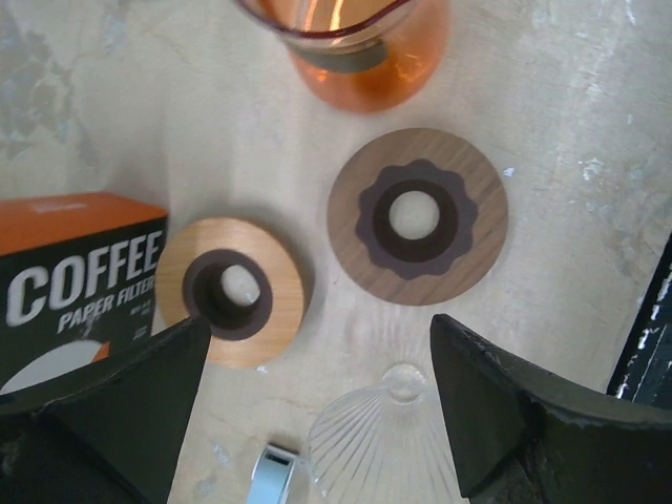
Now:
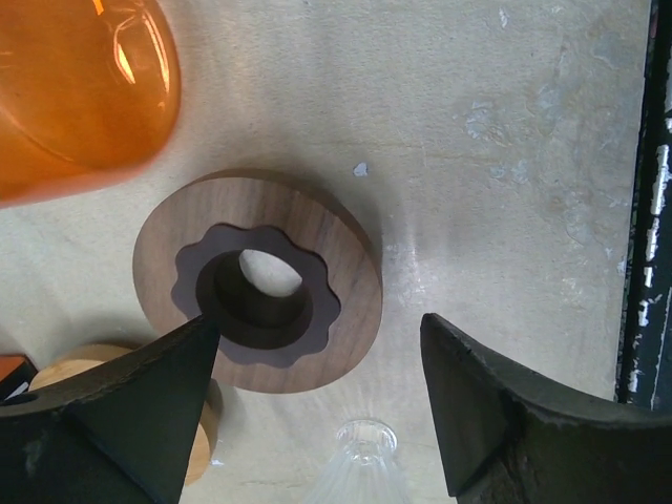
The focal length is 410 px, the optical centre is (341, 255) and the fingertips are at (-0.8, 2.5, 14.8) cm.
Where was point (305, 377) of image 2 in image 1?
[415, 293]
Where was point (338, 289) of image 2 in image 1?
[476, 233]
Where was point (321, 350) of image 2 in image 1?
[440, 274]
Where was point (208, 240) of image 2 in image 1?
[407, 168]
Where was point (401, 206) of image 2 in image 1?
[523, 205]
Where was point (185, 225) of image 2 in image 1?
[401, 152]
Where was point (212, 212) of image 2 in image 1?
[424, 151]
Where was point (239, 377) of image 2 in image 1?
[366, 276]
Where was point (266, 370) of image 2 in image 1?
[390, 276]
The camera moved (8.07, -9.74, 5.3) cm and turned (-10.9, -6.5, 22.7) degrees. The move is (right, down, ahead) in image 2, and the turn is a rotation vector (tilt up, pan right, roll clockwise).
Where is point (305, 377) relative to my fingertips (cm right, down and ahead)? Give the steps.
Match in image 1: (415, 293)
Lens distortion: small
Corrected for the turn = (415, 293) rotated by (10.9, 6.5, -22.7) degrees = (458, 175)
Disparity in y = 175 - 377 = -202 px
Pixels from centre = 175 - 255 = -80 px
Depth = (focal length * move down - pixels from centre * move ahead) / disparity = (410 * (-9.74) - (-80) * 5.3) / (-202) = (-3993.4 - (-424)) / (-202) = -3569.4 / (-202) = 17.7 cm
Right of the camera = (x - centre x) * depth / focal length = (305 - 341) * 17.7 / 410 = -1.6 cm
Down from the camera = (y - centre y) * depth / focal length = (377 - 255) * 17.7 / 410 = 5.3 cm
Offset = (right, down, depth) - fingertips = (-1.6, 5.3, 17.7) - (-0.8, 2.5, 14.8) = (-0.8, 2.8, 2.9) cm
Would the fingertips close on that exact spot? no
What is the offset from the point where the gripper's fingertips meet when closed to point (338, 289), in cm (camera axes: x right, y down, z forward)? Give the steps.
Match in image 1: (476, 233)
Lens distortion: small
Corrected for the turn = (476, 233) rotated by (10.9, 6.5, -22.7) degrees = (499, 87)
Disparity in y = 87 - 289 = -202 px
Pixels from centre = 87 - 255 = -168 px
Depth = (focal length * move down - pixels from centre * move ahead) / disparity = (410 * (-9.74) - (-168) * 5.3) / (-202) = (-3993.4 - (-890.4)) / (-202) = -3103 / (-202) = 15.4 cm
Right of the camera = (x - centre x) * depth / focal length = (338 - 341) * 15.4 / 410 = -0.1 cm
Down from the camera = (y - centre y) * depth / focal length = (289 - 255) * 15.4 / 410 = 1.3 cm
Offset = (right, down, depth) - fingertips = (-0.1, 1.3, 15.4) - (-0.8, 2.5, 14.8) = (0.7, -1.2, 0.6) cm
Would the fingertips close on that exact spot? maybe
